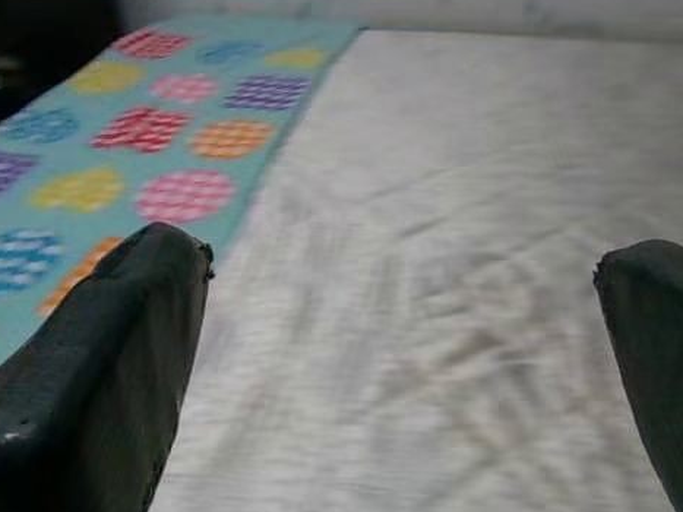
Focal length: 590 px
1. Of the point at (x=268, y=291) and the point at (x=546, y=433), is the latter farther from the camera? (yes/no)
no
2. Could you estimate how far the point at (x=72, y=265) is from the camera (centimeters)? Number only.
70.4
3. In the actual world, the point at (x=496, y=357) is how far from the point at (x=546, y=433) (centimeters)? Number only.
8.7
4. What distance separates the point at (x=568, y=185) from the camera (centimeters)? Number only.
79.1
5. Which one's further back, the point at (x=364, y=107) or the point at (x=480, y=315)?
point at (x=364, y=107)
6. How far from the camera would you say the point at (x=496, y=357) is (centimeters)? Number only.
56.0
